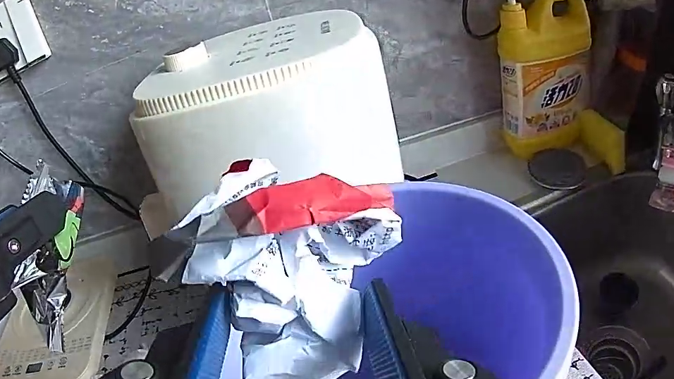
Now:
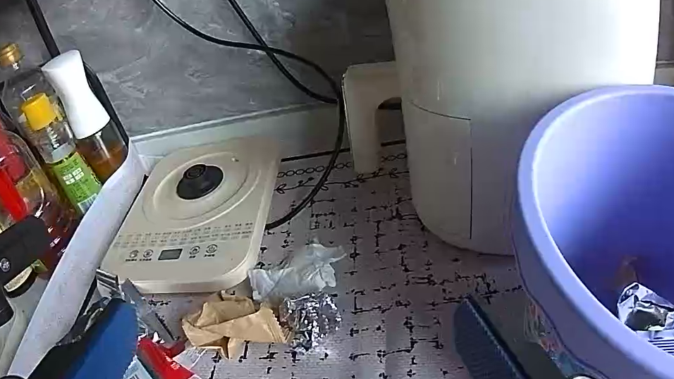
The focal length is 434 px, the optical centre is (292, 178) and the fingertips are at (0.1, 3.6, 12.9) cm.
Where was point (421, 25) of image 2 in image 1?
[165, 180]
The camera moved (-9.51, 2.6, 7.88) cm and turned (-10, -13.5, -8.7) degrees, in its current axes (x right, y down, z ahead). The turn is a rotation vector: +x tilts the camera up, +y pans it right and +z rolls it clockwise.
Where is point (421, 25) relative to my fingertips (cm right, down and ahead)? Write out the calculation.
Same point in image 1: (165, 180)
Lens distortion: too large to triangulate
Estimated depth ~ 24.5 cm
Right of the camera ~ 7.9 cm
Down from the camera ~ -9.4 cm
From the fingertips = (right, down, depth) - fingertips = (7.9, -9.4, 24.5) - (0.1, 3.6, 12.9) = (7.8, -13.0, 11.6) cm
Between the fingers? no
